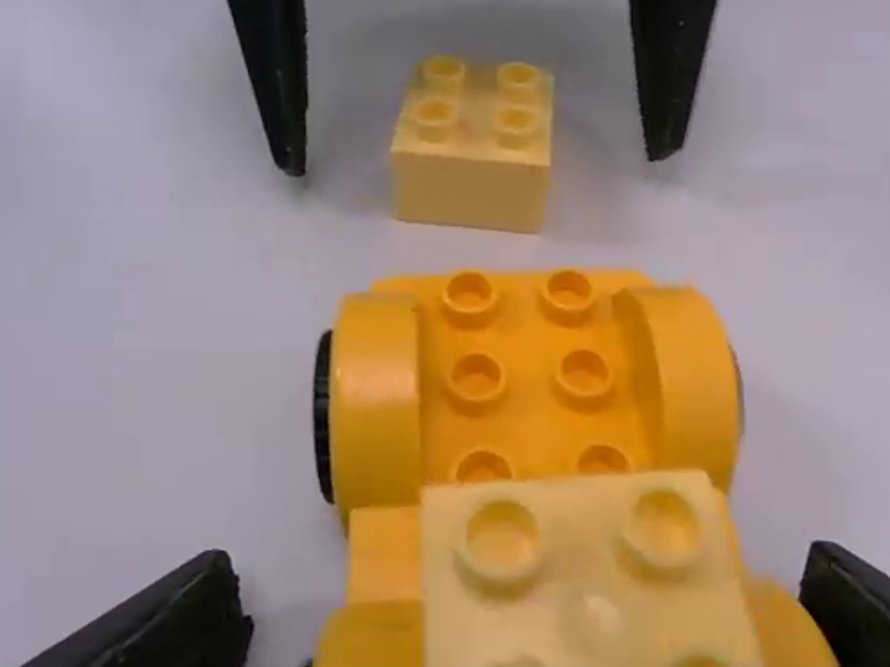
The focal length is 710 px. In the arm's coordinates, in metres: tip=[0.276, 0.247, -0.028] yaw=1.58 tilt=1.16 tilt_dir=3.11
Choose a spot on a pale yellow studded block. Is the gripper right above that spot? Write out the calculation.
Pale yellow studded block: pixel (592, 610)
Spot straight below the gripper: (521, 586)
Offset right in the picture ≈ 0.004 m
Offset up in the picture ≈ -0.012 m
Picture right, in the arm's axes = (cos(yaw), sin(yaw)) = (cos(1.58), sin(1.58)) = (-0.009, 1.000)
Picture up, in the arm's axes = (-sin(yaw), cos(yaw)) = (-1.000, -0.009)
Move = offset right * picture right + offset up * picture up = 0.004 * (-0.009, 1.000) + (-0.012) * (-1.000, -0.009) = (0.012, 0.004) m
New position = tip + move = (0.276, 0.247) + (0.012, 0.004) = (0.288, 0.251) m
Length of the move = sqrt(0.012^2 + 0.004^2) = 0.013 m
Lined up (within 0.02 m)? 0.013 < 0.02, so yes
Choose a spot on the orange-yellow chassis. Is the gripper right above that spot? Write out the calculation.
Orange-yellow chassis: pixel (534, 364)
Spot straight below the gripper: (521, 586)
Offset right in the picture ≈ 0.001 m
Offset up in the picture ≈ 0.031 m
Picture right, in the arm's axes = (cos(yaw), sin(yaw)) = (cos(1.58), sin(1.58)) = (-0.009, 1.000)
Picture up, in the arm's axes = (-sin(yaw), cos(yaw)) = (-1.000, -0.009)
Move = offset right * picture right + offset up * picture up = 0.001 * (-0.009, 1.000) + 0.031 * (-1.000, -0.009) = (-0.031, 0.001) m
New position = tip + move = (0.276, 0.247) + (-0.031, 0.001) = (0.245, 0.248) m
Length of the move = sqrt((-0.031)^2 + 0.001^2) = 0.031 m
Lined up (within 0.02 m)? 0.031 >= 0.02, so no
